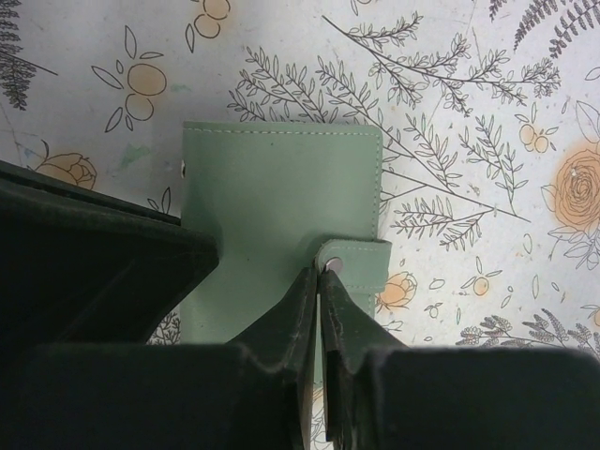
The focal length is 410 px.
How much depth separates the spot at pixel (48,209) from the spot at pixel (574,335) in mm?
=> 144 millimeters farther.
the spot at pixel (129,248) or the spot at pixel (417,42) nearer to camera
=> Should be the spot at pixel (129,248).
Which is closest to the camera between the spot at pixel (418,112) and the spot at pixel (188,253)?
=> The spot at pixel (188,253), by the look of it.
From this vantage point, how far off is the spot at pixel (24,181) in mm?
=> I'd say 94 millimeters.
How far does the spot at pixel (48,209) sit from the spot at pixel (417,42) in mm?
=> 154 millimeters
